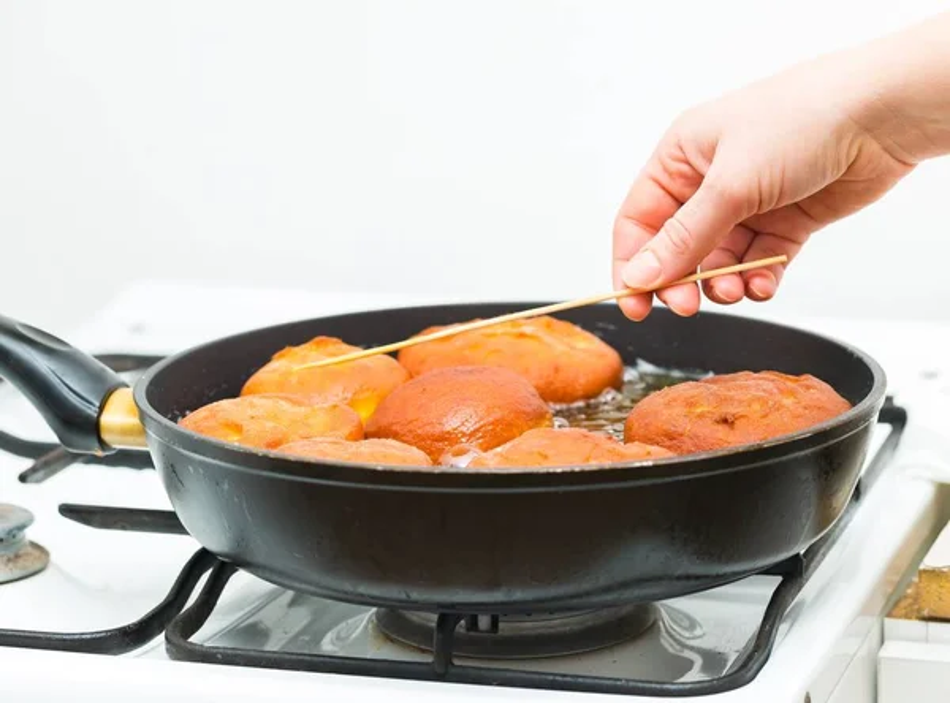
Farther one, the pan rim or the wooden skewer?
The wooden skewer is the farther one.
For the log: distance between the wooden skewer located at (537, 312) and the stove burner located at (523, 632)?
Around 133 millimetres.
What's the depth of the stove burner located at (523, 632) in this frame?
Roughly 828 millimetres.
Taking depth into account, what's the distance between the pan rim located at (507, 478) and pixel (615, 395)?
Looks like 268 millimetres.
